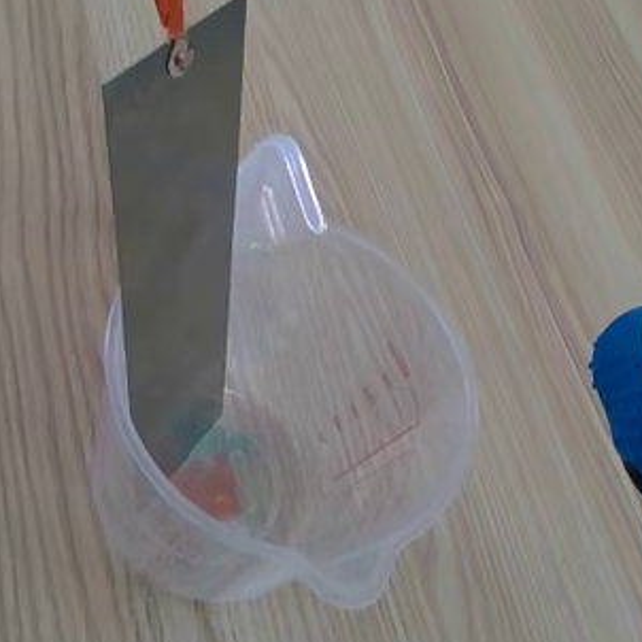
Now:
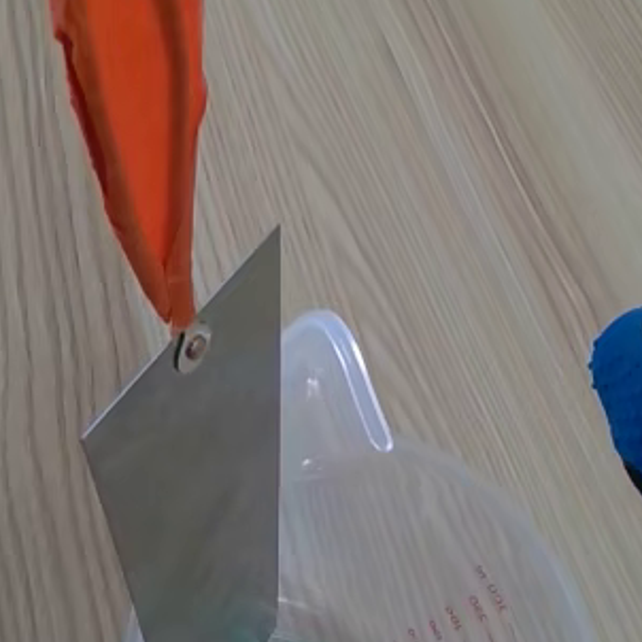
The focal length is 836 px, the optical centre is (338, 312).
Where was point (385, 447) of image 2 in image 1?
[320, 229]
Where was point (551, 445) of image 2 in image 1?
[467, 311]
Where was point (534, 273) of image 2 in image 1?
[464, 174]
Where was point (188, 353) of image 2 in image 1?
[176, 61]
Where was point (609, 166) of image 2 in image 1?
[538, 98]
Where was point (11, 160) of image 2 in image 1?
[14, 27]
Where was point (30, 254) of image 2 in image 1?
[27, 104]
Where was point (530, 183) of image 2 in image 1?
[467, 103]
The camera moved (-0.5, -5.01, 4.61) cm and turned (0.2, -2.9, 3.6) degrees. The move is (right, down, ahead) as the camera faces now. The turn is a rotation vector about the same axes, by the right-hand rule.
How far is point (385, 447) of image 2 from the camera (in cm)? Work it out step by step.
In image 1: (320, 229)
Lens distortion: small
Corrected for the turn = (320, 229) rotated by (-0.2, 2.9, -3.6) degrees = (357, 232)
Parallax in y = 232 - 447 = -215 px
Pixels from centre = 232 - 312 = -80 px
Depth = (focal length * move down - pixels from centre * move ahead) / parallax = (836 * (-5.01) - (-80) * 4.61) / (-215) = (-4188.36 - (-368.8)) / (-215) = -3819.56 / (-215) = 17.8 cm
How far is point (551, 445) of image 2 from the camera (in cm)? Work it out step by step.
In image 1: (467, 311)
Lens distortion: small
Corrected for the turn = (467, 311) rotated by (-0.2, 2.9, -3.6) degrees = (510, 304)
Parallax in y = 304 - 445 = -141 px
Pixels from centre = 304 - 312 = -8 px
Depth = (focal length * move down - pixels from centre * move ahead) / parallax = (836 * (-5.01) - (-8) * 4.61) / (-141) = (-4188.36 - (-36.88)) / (-141) = -4151.48 / (-141) = 29.4 cm
